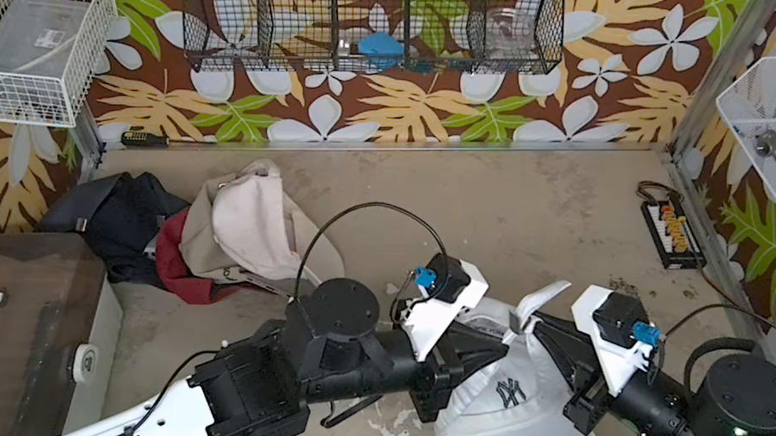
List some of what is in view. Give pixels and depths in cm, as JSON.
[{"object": "beige baseball cap", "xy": [201, 251], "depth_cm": 93.2}, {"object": "black baseball cap", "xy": [117, 214], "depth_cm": 101.2}, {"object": "maroon baseball cap", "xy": [178, 276], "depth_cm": 93.7}, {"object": "black orange device", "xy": [680, 247], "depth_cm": 106.5}, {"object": "black wire basket", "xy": [272, 2], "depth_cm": 101.9}, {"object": "small dark object in basket", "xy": [769, 142], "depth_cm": 86.3}]
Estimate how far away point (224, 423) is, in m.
0.476
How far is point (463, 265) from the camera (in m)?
0.537
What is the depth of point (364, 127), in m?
1.244
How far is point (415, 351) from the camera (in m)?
0.548
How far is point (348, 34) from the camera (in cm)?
101.2
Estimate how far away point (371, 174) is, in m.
1.195
